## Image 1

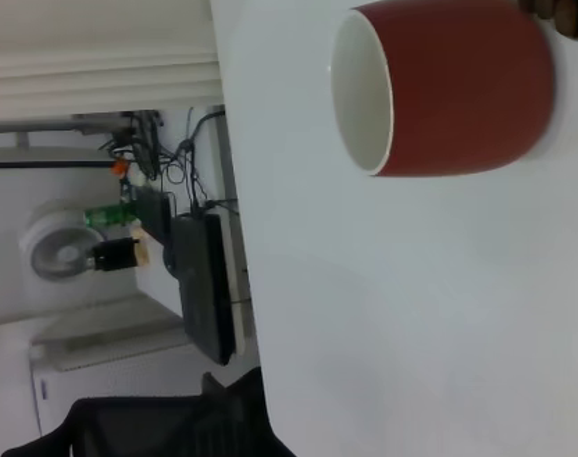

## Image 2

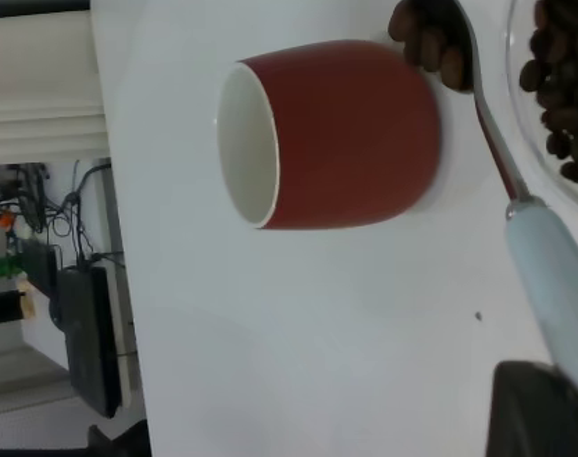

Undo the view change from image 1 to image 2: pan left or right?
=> Left.
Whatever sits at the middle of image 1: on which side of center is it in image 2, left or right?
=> Left.
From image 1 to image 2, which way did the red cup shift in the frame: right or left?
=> Left.
